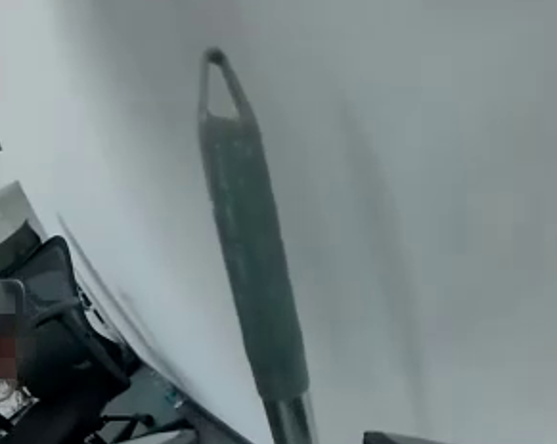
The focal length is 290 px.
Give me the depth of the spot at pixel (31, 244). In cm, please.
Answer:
about 98.3 centimeters
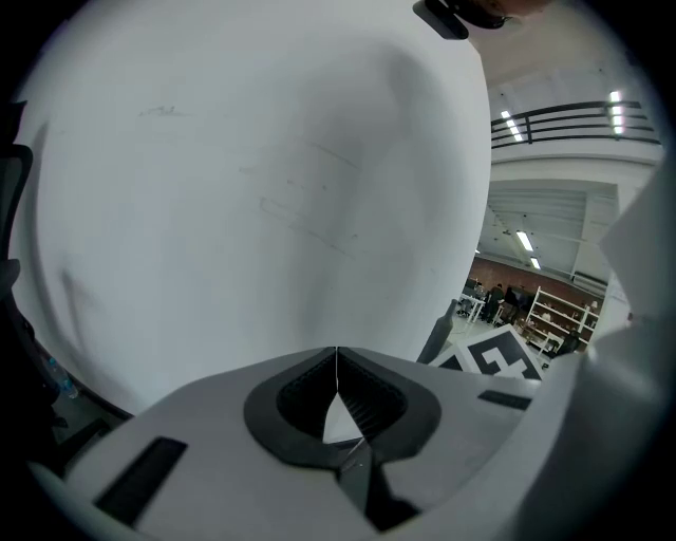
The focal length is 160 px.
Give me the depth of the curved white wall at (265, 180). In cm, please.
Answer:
about 21.0 centimeters
